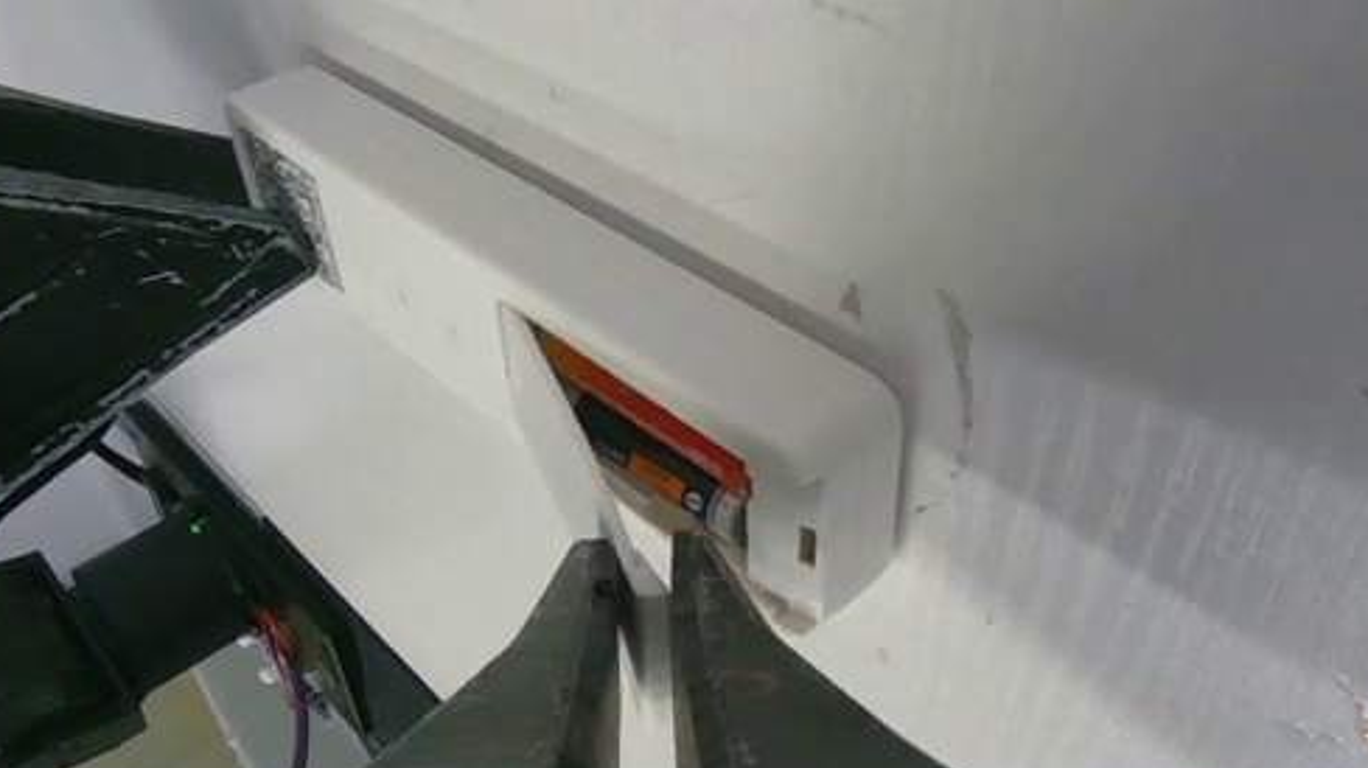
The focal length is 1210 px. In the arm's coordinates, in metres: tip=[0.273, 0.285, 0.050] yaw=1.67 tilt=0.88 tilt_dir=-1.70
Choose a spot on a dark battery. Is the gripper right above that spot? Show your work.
Dark battery: pixel (671, 480)
Spot straight below the gripper: (733, 503)
Error right in the picture ≈ -0.011 m
Error up in the picture ≈ -0.004 m
Picture right, in the arm's axes = (cos(yaw), sin(yaw)) = (cos(1.67), sin(1.67)) = (-0.099, 0.995)
Picture up, in the arm's axes = (-sin(yaw), cos(yaw)) = (-0.995, -0.099)
Move = error right · picture right + error up · picture up = -0.011 · (-0.099, 0.995) + (-0.004) · (-0.995, -0.099) = (0.005, -0.011) m
Goal = tip + move = (0.273, 0.285) + (0.005, -0.011) = (0.278, 0.274) m
Length of the move = √(0.005² + (-0.011)²) = 0.012 m
Lined up (within 0.02 m)? 0.012 < 0.02, so yes
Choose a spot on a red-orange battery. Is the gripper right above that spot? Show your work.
Red-orange battery: pixel (643, 410)
Spot straight below the gripper: (733, 503)
Error right in the picture ≈ -0.017 m
Error up in the picture ≈ 0.006 m
Picture right, in the arm's axes = (cos(yaw), sin(yaw)) = (cos(1.67), sin(1.67)) = (-0.099, 0.995)
Picture up, in the arm's axes = (-sin(yaw), cos(yaw)) = (-0.995, -0.099)
Move = error right · picture right + error up · picture up = -0.017 · (-0.099, 0.995) + 0.006 · (-0.995, -0.099) = (-0.004, -0.018) m
Goal = tip + move = (0.273, 0.285) + (-0.004, -0.018) = (0.269, 0.267) m
Length of the move = √((-0.004)² + (-0.018)²) = 0.018 m
Lined up (within 0.02 m)? 0.018 < 0.02, so yes
